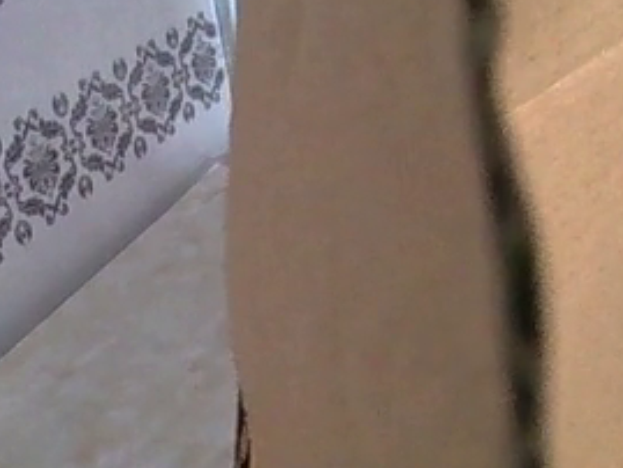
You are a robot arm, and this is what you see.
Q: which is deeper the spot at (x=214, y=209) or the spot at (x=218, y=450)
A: The spot at (x=214, y=209).
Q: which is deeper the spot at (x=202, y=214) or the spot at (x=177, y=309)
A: The spot at (x=202, y=214).
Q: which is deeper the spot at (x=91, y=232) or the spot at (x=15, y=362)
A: The spot at (x=91, y=232).
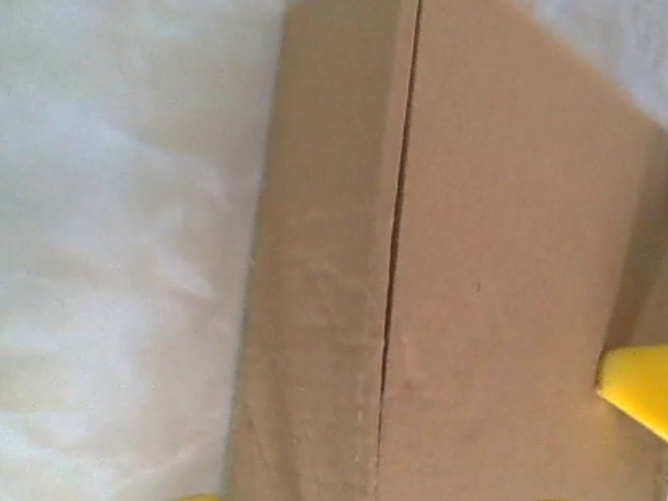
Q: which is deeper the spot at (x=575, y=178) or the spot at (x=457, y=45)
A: The spot at (x=575, y=178).
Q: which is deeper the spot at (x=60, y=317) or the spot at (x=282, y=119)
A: The spot at (x=282, y=119).
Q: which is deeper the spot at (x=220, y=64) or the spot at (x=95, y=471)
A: The spot at (x=220, y=64).
